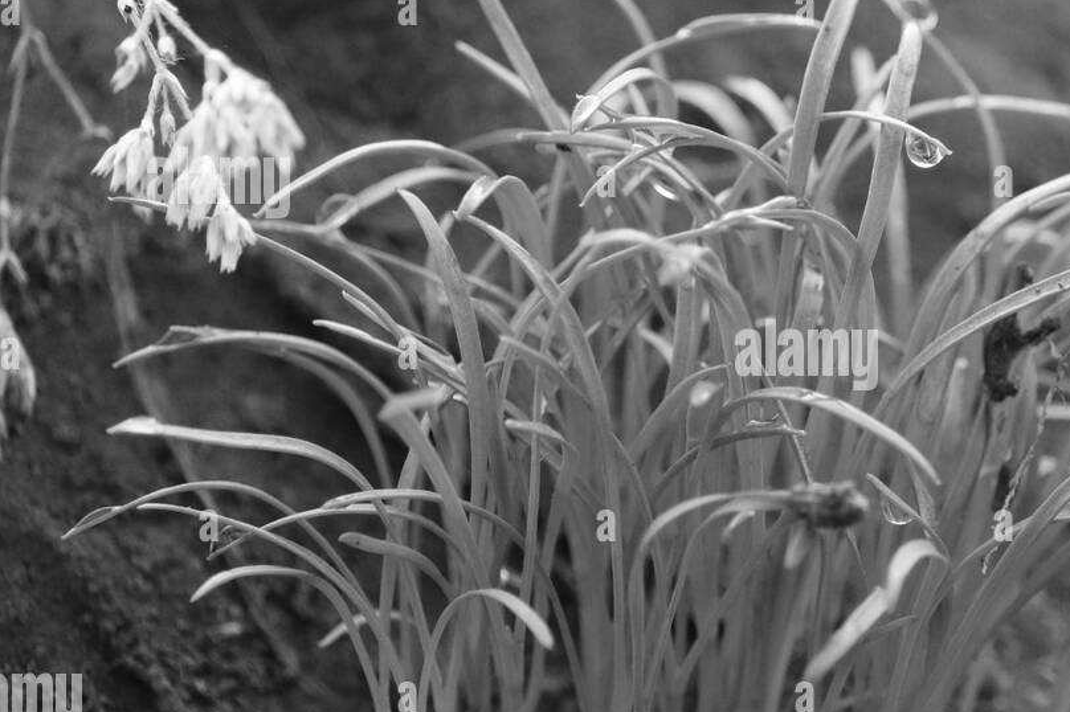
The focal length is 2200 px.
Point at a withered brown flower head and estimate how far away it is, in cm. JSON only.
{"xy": [1011, 346], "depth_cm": 20.2}
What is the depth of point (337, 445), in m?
0.235
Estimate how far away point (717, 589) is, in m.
0.209
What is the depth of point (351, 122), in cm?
25.7
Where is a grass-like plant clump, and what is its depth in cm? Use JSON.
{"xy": [747, 463], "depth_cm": 20.1}
